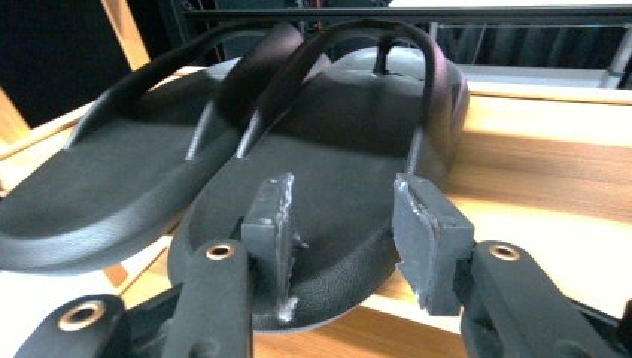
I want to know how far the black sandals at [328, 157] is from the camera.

17.1cm

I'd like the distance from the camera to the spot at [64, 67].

110.4cm

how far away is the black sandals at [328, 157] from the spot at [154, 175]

8.6cm

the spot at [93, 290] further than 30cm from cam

yes

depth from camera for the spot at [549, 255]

13.3cm

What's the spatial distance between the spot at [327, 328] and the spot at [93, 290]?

26.9cm

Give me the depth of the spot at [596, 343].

4.7cm

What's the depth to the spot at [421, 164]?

12.5cm

